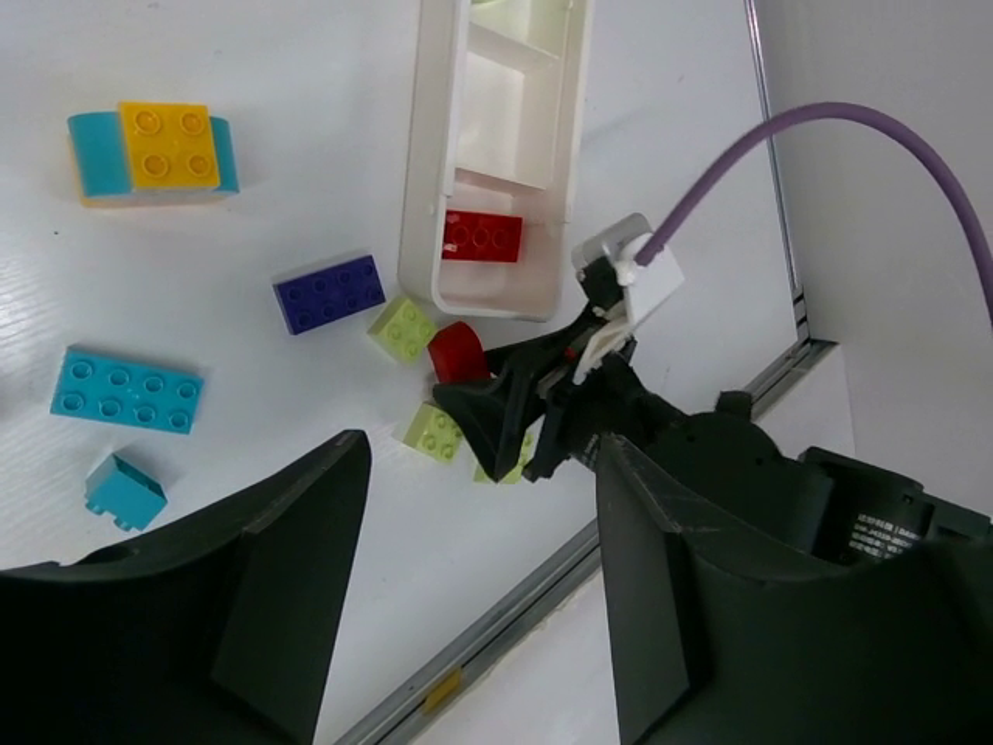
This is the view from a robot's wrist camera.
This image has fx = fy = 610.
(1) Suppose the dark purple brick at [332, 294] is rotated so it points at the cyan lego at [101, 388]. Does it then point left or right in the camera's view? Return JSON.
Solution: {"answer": "left"}
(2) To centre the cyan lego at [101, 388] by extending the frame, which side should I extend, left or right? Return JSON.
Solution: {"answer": "left"}
